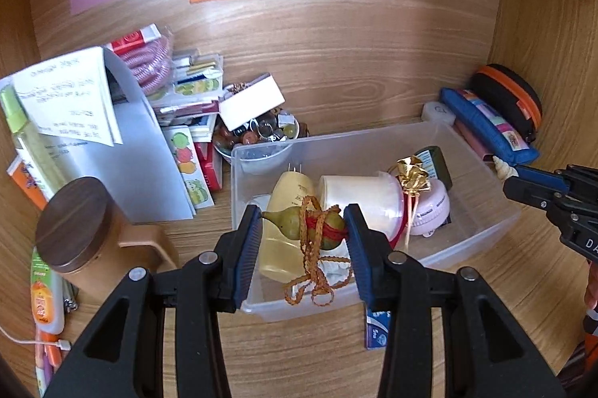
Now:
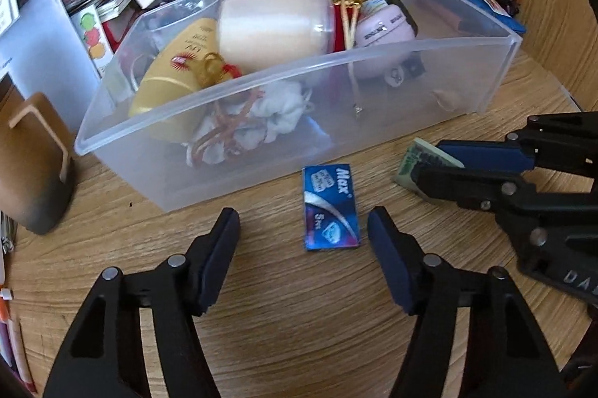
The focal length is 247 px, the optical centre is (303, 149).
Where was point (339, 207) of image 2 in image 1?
[387, 327]
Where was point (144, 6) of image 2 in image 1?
[230, 128]
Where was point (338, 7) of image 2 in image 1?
[406, 196]
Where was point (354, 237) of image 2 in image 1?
hidden
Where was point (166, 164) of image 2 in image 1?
[294, 309]
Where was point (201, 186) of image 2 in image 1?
[304, 312]
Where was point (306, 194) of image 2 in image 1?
[368, 317]
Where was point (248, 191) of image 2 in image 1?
[329, 311]
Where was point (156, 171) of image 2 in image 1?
[284, 311]
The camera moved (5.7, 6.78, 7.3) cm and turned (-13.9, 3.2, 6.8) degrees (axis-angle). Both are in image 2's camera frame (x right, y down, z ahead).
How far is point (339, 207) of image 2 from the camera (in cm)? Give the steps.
In image 1: (387, 327)
Lens distortion: too large to triangulate
Depth ≈ 12.1 cm
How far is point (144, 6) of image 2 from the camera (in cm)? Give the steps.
In image 1: (230, 128)
Lens distortion: too large to triangulate
Depth ≈ 17.6 cm
